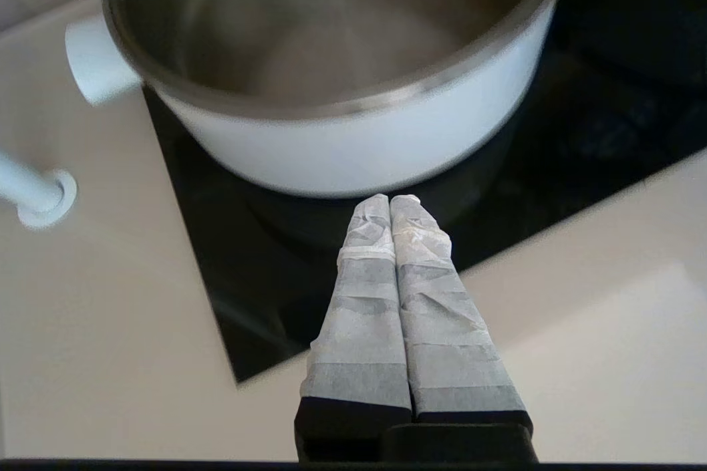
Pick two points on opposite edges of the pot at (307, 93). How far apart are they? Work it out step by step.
Actual size ≈ 31.6 cm
Endpoints: (83, 93), (523, 93)
Apparent size = 523 - 83 = 440 px
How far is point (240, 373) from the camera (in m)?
0.297
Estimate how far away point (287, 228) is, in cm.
33.5
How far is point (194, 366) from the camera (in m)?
0.304
